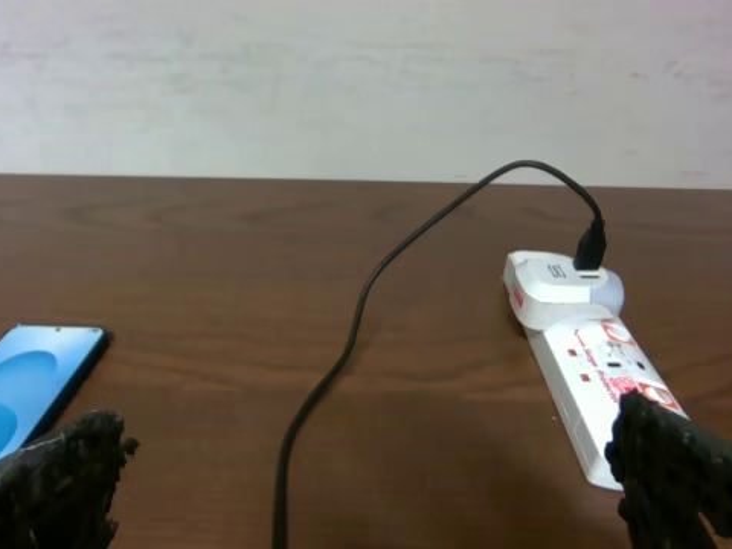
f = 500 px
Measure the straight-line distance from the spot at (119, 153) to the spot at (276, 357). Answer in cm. Roughly 39.9 cm.
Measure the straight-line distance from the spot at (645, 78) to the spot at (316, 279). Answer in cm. Roughly 42.4 cm.
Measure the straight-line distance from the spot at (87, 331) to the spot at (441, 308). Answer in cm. Roughly 26.3 cm.
